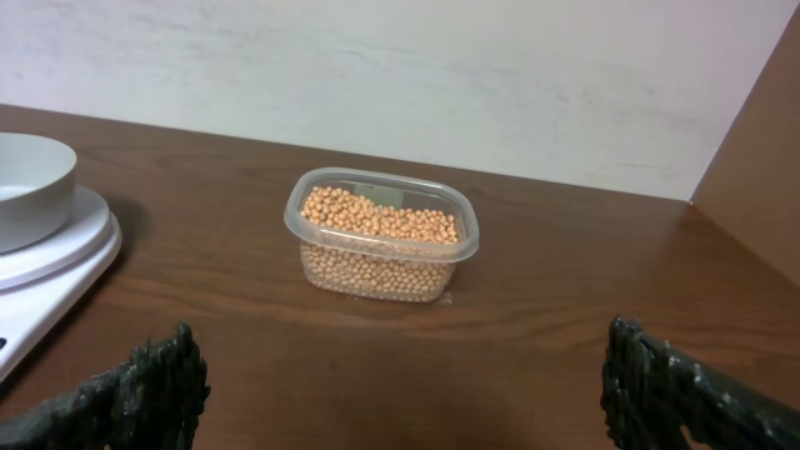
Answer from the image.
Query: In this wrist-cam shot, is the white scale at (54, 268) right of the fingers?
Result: nope
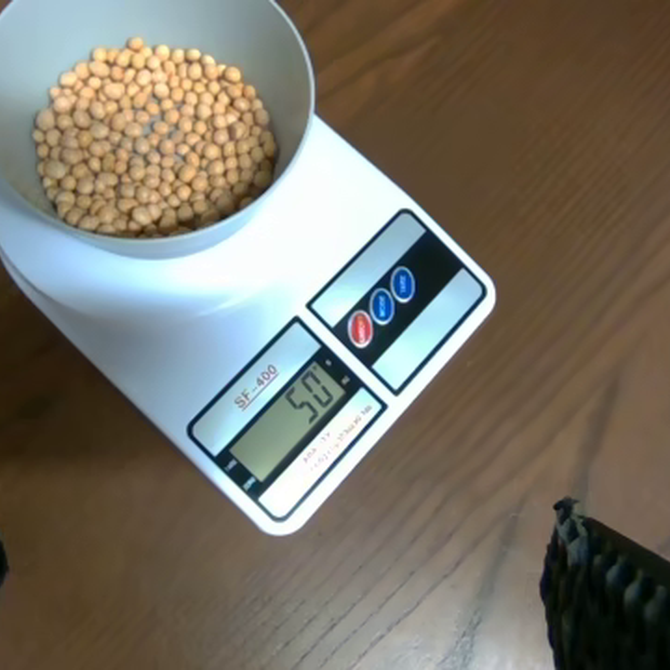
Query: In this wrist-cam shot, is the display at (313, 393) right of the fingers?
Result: yep
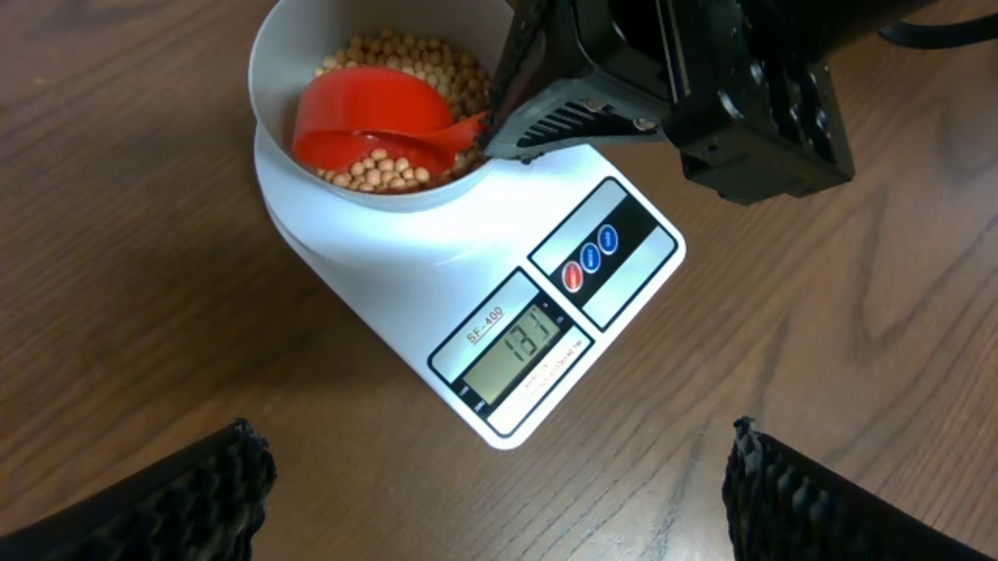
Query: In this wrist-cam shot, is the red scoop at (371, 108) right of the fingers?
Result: nope
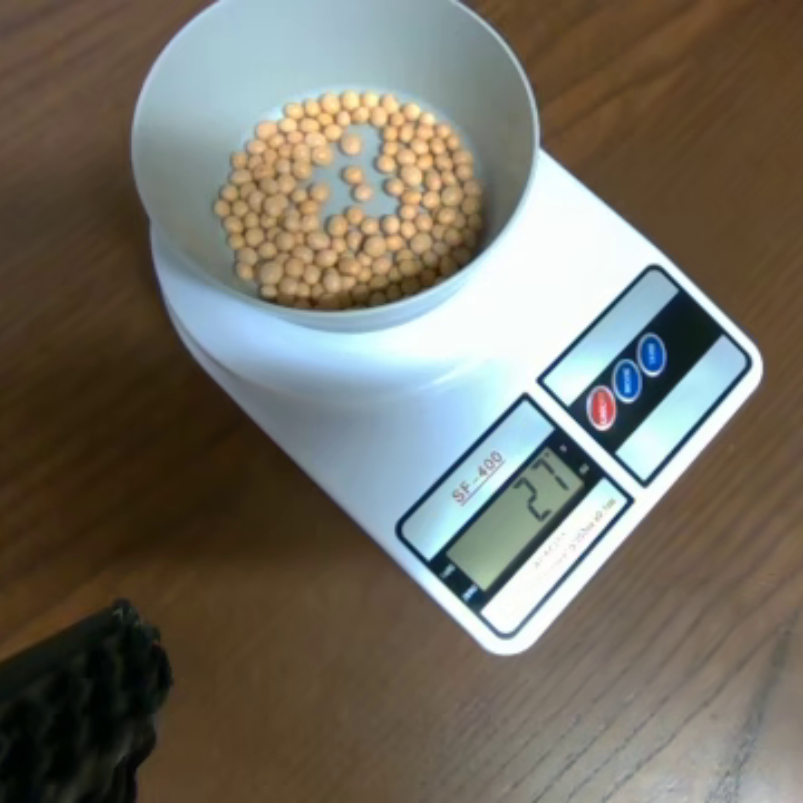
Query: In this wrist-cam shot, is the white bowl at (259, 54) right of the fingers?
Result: nope
